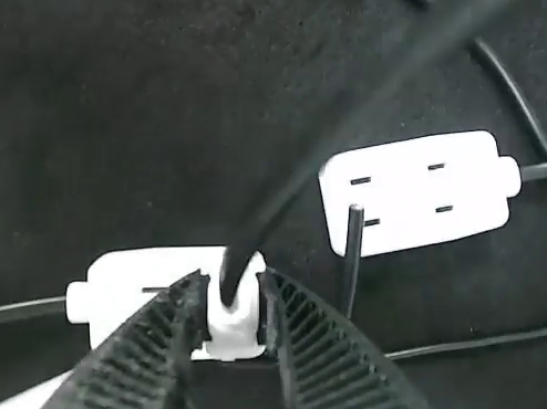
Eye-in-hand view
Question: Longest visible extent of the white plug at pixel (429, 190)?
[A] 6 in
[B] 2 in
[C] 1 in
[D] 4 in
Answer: B

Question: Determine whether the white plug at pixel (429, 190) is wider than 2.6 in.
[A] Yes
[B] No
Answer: B

